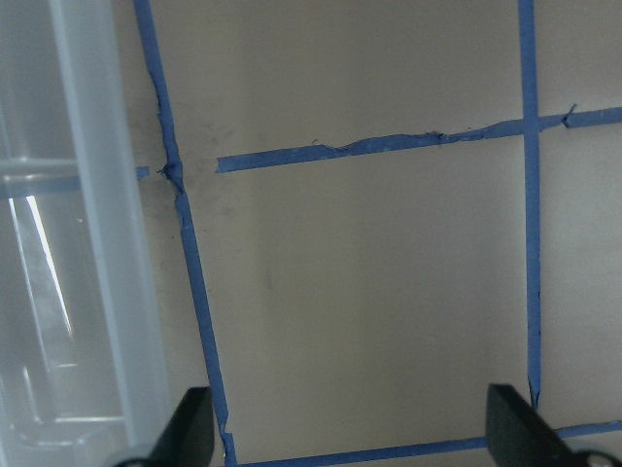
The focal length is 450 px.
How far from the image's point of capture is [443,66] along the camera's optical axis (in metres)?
0.289

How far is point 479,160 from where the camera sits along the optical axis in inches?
11.91

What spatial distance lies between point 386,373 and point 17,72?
12.86 inches

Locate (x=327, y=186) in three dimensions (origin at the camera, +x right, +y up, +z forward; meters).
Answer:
(0.007, 0.030, 0.306)

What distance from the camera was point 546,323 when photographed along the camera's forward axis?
330 mm

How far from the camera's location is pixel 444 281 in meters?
0.322

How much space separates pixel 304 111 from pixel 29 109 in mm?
180

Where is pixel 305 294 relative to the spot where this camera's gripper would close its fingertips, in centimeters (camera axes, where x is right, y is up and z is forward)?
(-1.9, 1.4, 16.4)

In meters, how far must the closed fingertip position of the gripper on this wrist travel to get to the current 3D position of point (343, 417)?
0.206

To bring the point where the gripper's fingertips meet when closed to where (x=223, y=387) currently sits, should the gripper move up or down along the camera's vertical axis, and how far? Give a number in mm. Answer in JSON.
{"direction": "down", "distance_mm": 59}

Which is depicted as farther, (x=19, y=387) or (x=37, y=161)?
(x=19, y=387)

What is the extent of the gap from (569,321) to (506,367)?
0.056m

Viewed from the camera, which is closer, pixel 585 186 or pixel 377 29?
pixel 377 29

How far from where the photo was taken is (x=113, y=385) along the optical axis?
13.37 inches

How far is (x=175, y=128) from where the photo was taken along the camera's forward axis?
0.297 metres

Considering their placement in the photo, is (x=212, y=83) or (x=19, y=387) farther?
(x=19, y=387)

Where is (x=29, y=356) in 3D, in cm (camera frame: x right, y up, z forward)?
(-21.5, -9.4, 33.4)

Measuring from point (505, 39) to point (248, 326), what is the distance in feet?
0.854

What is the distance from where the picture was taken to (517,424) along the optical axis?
0.122 m

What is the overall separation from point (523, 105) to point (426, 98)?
0.064 meters

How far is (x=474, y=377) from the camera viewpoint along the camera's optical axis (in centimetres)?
34.0

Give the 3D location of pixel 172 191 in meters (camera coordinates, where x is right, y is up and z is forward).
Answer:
(-0.098, 0.027, 0.306)

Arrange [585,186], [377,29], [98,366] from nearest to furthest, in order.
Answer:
[377,29] → [585,186] → [98,366]

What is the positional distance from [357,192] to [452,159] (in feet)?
0.221

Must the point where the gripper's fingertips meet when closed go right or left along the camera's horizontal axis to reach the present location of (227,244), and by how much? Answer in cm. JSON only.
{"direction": "left", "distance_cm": 7.3}

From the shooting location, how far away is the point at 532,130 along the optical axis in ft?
0.979

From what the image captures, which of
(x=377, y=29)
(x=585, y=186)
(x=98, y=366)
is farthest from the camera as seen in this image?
(x=98, y=366)
